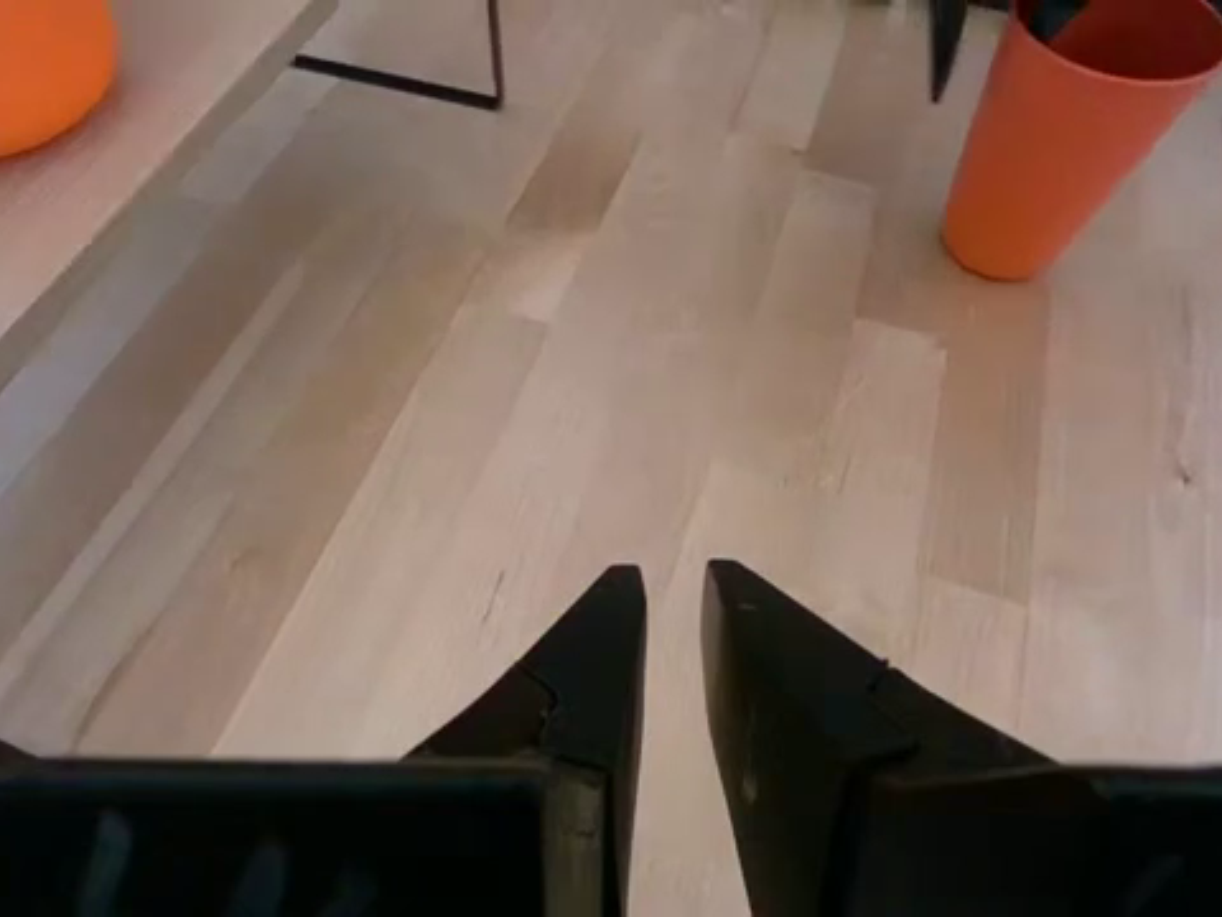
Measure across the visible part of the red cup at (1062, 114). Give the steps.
Real size ≈ 7.6 cm
Edge pixels: (995, 56), (1129, 173)
Size in the image = √((1129 − 995)² + (173 − 56)²) = 178 px
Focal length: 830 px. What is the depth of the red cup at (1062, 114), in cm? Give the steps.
Depth = focal length × real size ÷ size in the image = 830 × 7.6 ÷ 178 = 35.4 cm
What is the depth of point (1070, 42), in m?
0.366
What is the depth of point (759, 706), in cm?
7.7
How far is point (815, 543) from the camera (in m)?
0.347
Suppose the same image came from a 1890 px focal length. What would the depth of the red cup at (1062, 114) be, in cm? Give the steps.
Depth = focal length × real size ÷ size in the image = 1890 × 7.6 ÷ 178 = 80.7 cm
